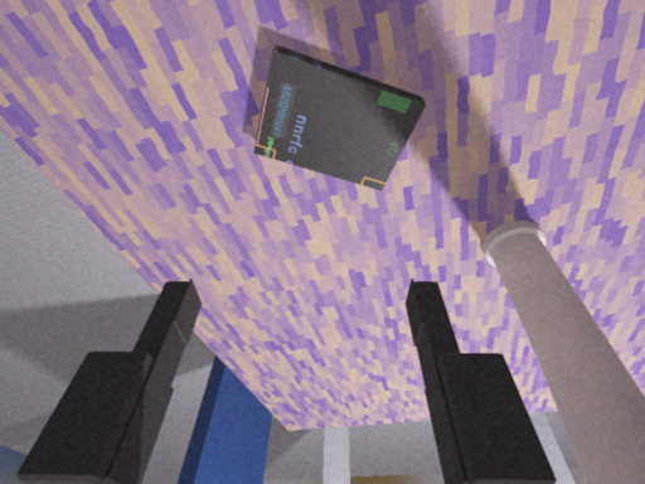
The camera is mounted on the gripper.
How far is the book at (x=334, y=120) from me, looking through this camera?
A. 73.9 centimetres
B. 39.1 centimetres
B
distance camera the spot at pixel (x=102, y=167)
A. 47.5 centimetres
B. 75.0 centimetres
A
Measure how much further back the spot at pixel (x=226, y=411) is relative to the spot at pixel (x=243, y=369).
A. 27.8 centimetres
B. 11.4 centimetres
C. 17.8 centimetres
D. 43.4 centimetres
D
Can you see whether the spot at pixel (x=479, y=30) or the spot at pixel (x=349, y=217) is farther from the camera?
A. the spot at pixel (x=349, y=217)
B. the spot at pixel (x=479, y=30)
A
